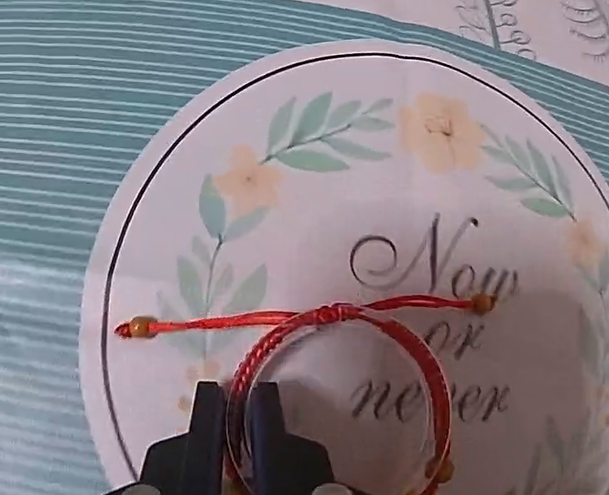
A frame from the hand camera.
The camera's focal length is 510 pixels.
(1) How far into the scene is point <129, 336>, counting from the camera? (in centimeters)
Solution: Approximately 13.3 cm.
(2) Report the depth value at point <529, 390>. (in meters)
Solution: I'd estimate 0.153 m.
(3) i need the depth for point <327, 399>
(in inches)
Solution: Maybe 5.5 in.
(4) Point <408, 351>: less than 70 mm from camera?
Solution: No.
